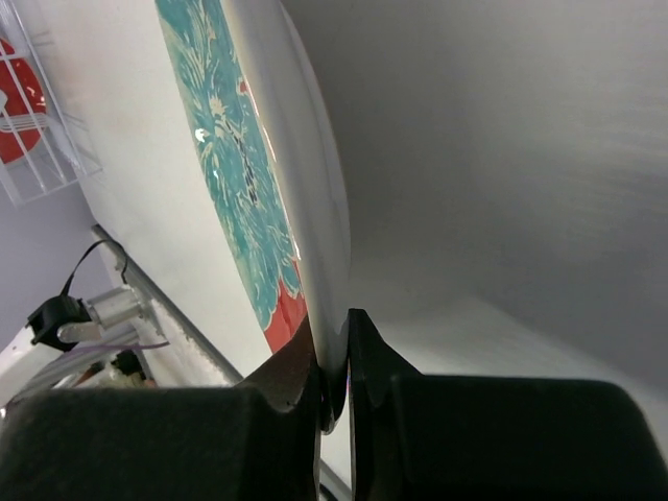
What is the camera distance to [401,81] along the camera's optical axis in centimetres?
13.8

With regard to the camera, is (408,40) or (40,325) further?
(40,325)

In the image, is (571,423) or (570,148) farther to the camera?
(570,148)

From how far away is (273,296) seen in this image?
8.82 inches

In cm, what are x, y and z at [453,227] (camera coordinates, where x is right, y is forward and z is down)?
(4.1, 14.6, -0.9)

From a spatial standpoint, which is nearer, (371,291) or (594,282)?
(594,282)

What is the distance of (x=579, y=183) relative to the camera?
0.108 meters

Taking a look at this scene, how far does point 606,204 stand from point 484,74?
0.158 feet

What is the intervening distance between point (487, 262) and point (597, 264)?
3.5cm

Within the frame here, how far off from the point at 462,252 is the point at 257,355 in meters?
0.280

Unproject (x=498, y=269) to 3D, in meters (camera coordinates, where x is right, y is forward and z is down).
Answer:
(0.054, 0.139, 0.006)

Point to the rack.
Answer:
[47,157]

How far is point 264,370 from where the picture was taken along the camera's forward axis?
0.089 m

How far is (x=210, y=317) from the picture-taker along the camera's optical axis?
46.1 cm

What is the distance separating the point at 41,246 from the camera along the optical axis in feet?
2.917

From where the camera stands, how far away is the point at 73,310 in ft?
2.249

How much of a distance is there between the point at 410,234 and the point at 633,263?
0.076 metres

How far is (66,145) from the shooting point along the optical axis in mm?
717
